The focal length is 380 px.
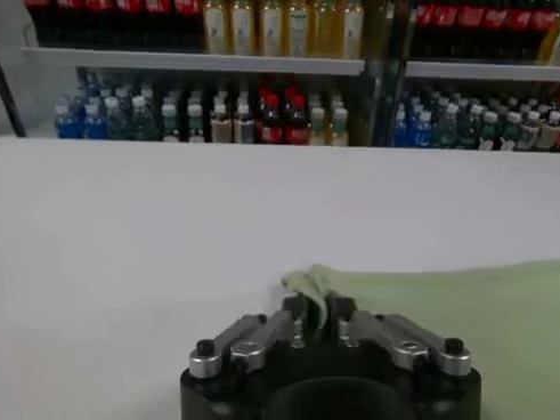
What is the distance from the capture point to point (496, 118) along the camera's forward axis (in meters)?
1.161

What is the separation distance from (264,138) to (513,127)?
79.7cm

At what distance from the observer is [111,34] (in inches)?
39.50

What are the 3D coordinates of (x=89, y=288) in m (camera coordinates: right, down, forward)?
(-0.120, 0.049, 0.241)

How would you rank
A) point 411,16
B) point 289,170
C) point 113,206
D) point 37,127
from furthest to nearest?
point 37,127 → point 411,16 → point 289,170 → point 113,206

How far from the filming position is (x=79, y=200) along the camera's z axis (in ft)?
1.042

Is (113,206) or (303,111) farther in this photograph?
(303,111)

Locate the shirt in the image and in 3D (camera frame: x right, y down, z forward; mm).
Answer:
[498,330], at (138, 76, 228)

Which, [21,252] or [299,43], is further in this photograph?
[299,43]

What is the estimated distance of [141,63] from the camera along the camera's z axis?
100.6cm

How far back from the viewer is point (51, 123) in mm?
1116

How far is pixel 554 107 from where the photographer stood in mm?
1215

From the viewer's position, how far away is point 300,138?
3.798 feet

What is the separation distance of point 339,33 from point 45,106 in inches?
33.57

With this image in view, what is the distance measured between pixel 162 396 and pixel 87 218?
16.8cm

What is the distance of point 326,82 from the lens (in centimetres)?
127.1

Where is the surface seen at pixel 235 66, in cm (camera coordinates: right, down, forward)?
(-11.9, -38.6, 102.7)
